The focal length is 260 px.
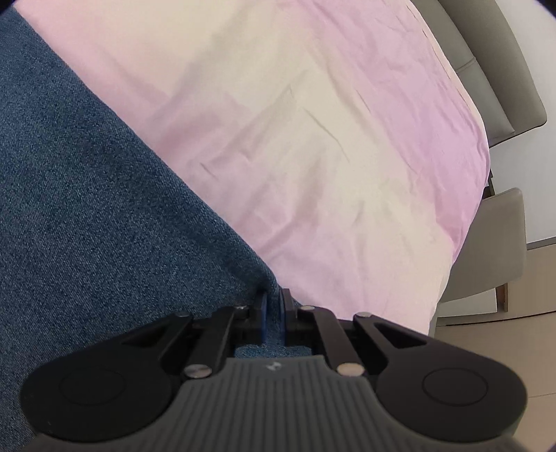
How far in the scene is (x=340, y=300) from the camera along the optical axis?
210 mm

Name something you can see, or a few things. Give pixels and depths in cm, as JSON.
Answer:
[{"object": "pants", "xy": [87, 209], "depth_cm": 9.8}, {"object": "grey chair", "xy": [493, 250], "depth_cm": 67.4}]

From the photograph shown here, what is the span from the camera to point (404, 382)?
51 mm

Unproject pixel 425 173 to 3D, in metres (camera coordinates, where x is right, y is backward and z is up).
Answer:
(0.234, -0.372, 0.100)

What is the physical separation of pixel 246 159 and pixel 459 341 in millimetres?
1532

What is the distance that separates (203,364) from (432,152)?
0.468 metres

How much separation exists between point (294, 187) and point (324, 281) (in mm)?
77

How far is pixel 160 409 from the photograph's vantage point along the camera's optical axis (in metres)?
0.043

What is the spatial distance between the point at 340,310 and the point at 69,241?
0.193 m

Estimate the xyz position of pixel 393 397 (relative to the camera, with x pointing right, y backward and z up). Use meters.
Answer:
(0.025, -0.047, -0.035)

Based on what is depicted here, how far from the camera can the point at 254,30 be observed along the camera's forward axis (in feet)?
0.688

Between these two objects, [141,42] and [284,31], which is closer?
[141,42]

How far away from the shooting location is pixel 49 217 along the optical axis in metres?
0.086

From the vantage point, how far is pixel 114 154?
106mm

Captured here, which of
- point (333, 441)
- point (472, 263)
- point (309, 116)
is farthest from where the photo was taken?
point (472, 263)

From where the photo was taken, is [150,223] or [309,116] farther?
[309,116]

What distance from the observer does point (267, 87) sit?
0.679ft

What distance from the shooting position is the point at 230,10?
0.648 ft
